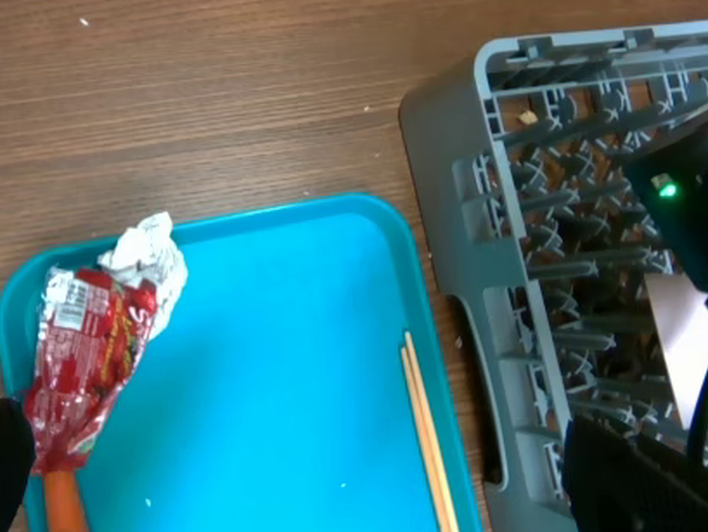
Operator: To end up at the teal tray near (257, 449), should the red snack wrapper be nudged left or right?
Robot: right
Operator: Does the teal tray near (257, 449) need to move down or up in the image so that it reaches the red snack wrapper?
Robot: up
